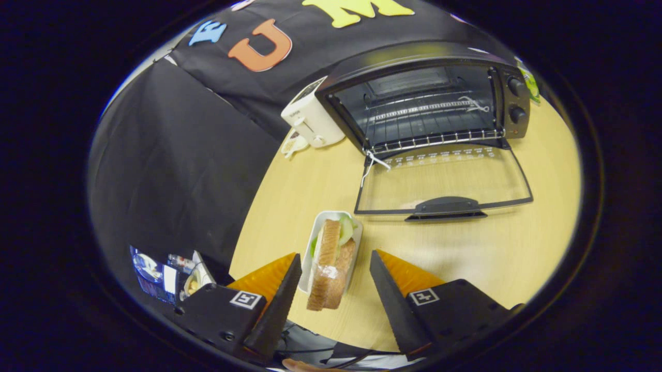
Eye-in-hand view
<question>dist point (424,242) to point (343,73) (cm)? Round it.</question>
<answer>30</answer>
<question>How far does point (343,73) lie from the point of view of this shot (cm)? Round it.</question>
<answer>19</answer>
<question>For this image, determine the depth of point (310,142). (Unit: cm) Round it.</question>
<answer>45</answer>
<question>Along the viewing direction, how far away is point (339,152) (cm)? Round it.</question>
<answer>42</answer>
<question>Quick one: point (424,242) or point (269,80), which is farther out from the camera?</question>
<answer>point (269,80)</answer>
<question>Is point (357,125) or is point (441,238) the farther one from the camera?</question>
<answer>point (357,125)</answer>
